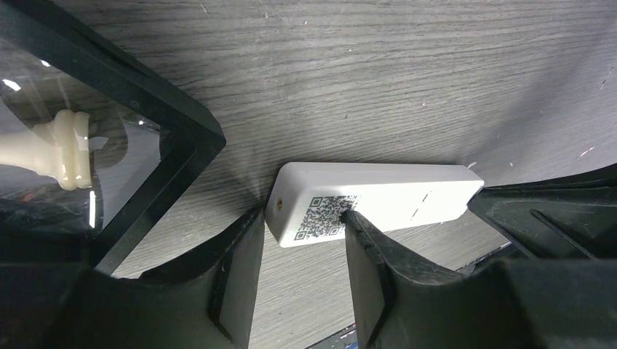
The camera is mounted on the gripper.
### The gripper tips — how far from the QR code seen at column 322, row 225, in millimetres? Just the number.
12

